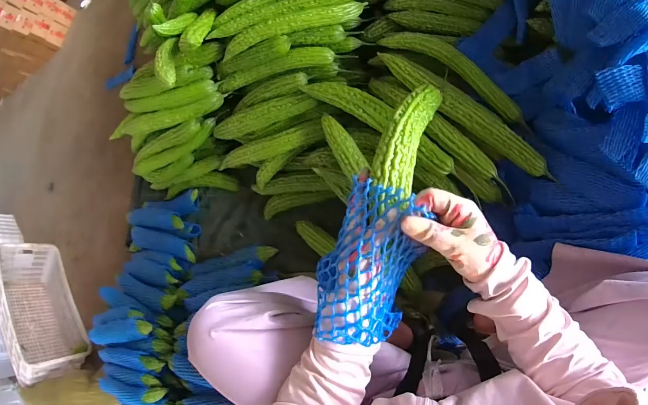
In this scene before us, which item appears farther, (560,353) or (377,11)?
(377,11)

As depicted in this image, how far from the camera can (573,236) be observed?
0.41 meters

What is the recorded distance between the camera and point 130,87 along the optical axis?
66.4 centimetres

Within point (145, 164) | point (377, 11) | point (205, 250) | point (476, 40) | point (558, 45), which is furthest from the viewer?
point (205, 250)

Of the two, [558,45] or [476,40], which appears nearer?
[558,45]

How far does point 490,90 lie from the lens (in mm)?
504

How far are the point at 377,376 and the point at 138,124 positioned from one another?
779 millimetres

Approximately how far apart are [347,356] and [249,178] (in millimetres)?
589

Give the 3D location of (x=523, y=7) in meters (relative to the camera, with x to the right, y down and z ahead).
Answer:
(0.367, -0.390, 0.456)

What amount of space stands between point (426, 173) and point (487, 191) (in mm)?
125

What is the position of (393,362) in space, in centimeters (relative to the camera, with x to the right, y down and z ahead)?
(9.7, 23.7, 43.1)

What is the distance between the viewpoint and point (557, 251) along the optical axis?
425mm

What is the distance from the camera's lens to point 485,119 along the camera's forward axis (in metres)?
0.48

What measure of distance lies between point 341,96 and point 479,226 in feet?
1.22

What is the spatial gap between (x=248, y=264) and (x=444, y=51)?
62.1 cm

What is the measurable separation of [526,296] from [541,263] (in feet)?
0.87

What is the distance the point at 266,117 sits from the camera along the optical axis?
64.0cm

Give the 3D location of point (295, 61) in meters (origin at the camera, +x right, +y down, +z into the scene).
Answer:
(-0.062, -0.272, 0.585)

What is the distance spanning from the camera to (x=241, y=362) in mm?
347

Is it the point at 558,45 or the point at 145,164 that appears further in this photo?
the point at 145,164

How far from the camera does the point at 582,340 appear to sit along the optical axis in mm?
238

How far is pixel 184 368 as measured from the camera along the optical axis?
605 mm

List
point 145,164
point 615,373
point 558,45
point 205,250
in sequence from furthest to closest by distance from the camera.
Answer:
point 205,250 → point 145,164 → point 558,45 → point 615,373
